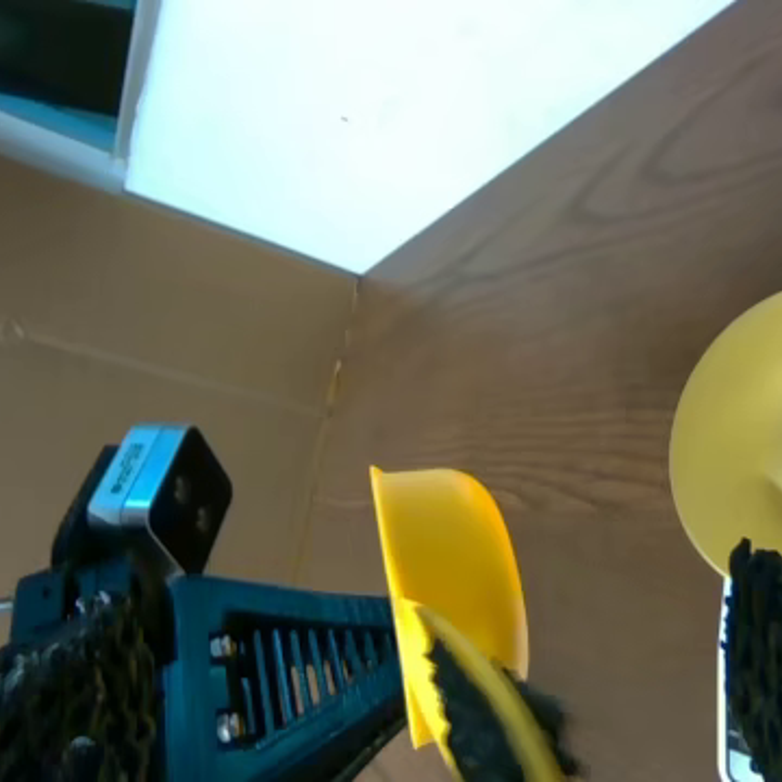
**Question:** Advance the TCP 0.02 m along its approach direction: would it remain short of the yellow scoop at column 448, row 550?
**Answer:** Yes.

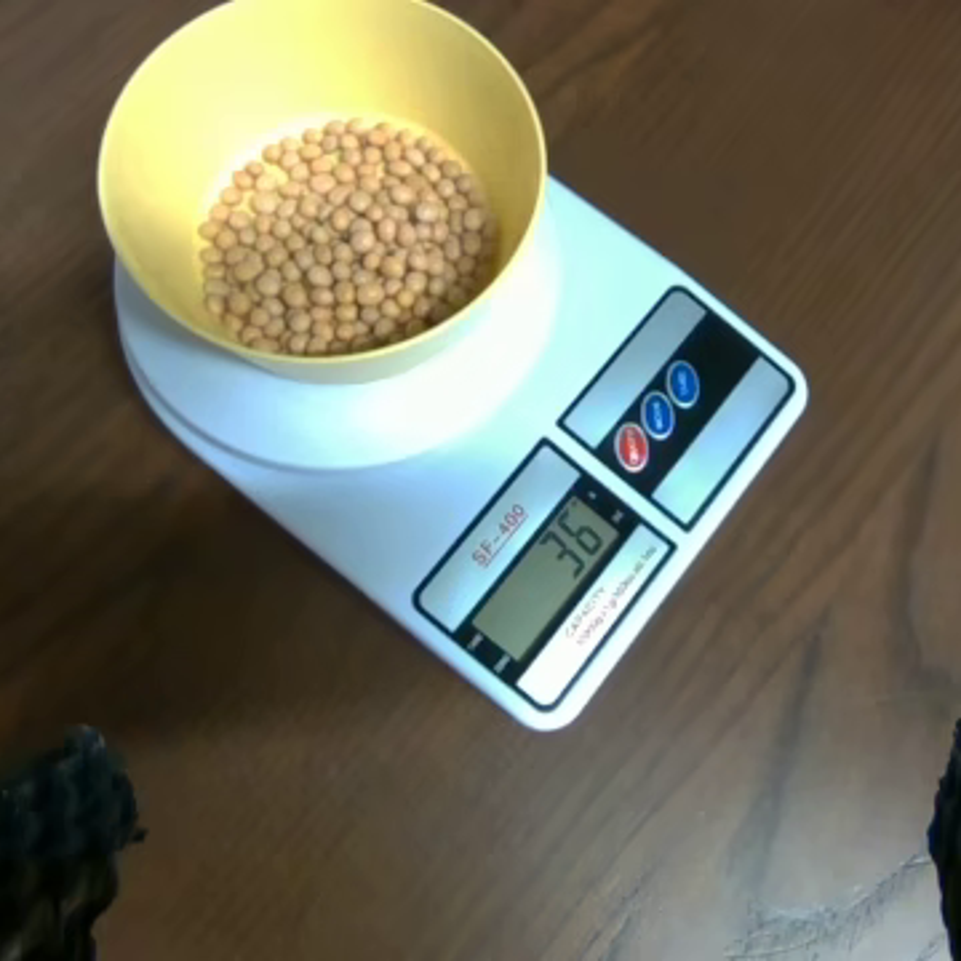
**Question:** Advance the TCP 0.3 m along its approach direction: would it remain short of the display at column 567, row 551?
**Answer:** No.

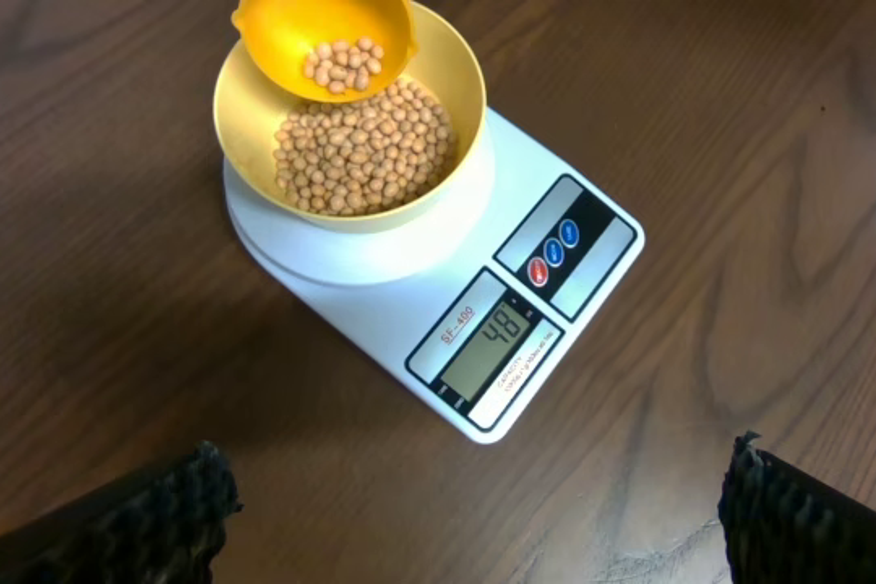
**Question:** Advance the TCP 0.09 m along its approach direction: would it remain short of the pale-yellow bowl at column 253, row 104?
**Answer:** Yes.

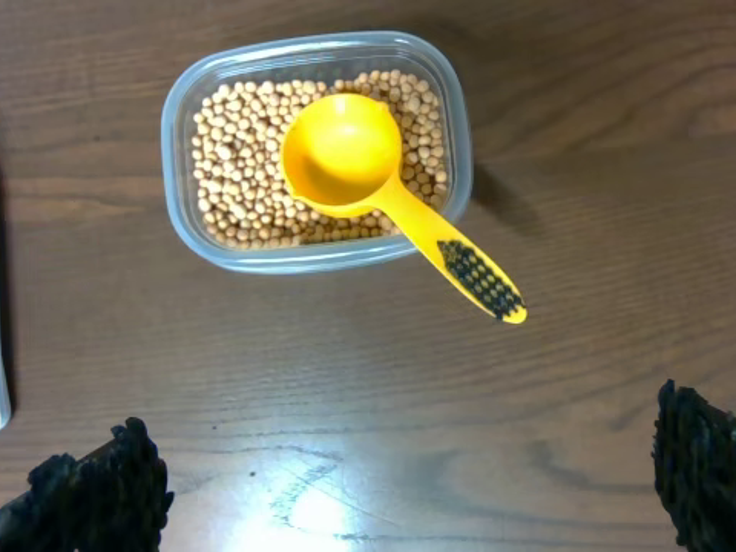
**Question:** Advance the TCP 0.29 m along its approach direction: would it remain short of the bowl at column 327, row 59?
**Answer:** No.

